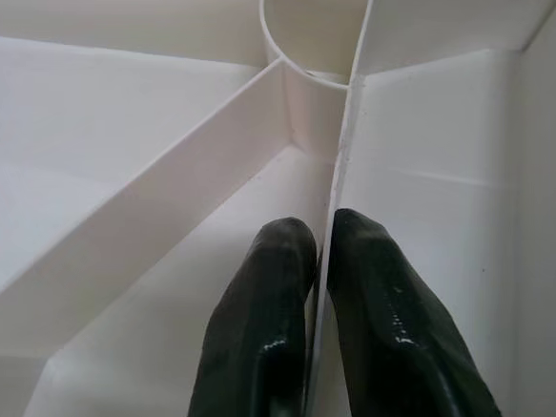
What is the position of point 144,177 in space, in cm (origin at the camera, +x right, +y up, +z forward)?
(-4.1, 1.0, 12.1)

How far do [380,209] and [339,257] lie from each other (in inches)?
2.28

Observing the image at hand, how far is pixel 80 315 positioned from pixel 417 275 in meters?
0.111

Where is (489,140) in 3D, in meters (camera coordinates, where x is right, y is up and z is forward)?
(0.077, 0.025, 0.138)

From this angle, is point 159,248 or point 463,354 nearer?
point 463,354

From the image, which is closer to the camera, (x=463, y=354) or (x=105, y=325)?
(x=463, y=354)

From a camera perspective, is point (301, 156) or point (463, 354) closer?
point (463, 354)

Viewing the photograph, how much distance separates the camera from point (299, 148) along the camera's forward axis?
6.02 inches

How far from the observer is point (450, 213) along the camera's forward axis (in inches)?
5.07

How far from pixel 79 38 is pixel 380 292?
20.1 centimetres

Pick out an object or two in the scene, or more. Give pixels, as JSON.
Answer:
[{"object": "thin rib", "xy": [339, 162]}]

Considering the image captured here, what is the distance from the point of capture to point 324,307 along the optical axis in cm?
8.9

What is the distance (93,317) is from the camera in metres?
0.134

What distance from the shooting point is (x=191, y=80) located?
178 mm

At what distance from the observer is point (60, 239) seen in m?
0.115

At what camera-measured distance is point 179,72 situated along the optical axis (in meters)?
0.181

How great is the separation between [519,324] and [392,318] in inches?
2.84

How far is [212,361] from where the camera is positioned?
61mm
